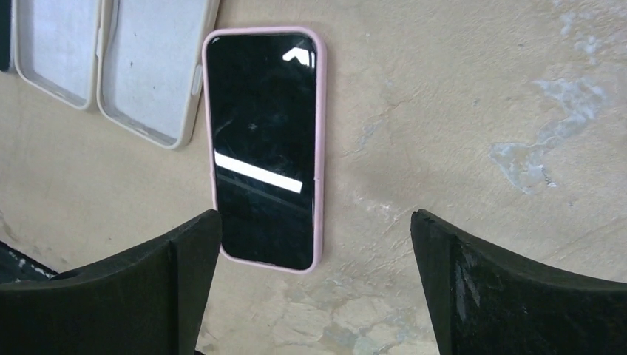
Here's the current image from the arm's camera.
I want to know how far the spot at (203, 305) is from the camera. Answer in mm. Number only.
126

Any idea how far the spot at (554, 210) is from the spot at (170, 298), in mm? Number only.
185

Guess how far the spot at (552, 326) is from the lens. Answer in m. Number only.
0.060

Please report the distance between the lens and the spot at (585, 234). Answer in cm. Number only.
16.6

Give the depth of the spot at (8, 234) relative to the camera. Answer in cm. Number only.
31.9

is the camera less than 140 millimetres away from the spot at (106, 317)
yes

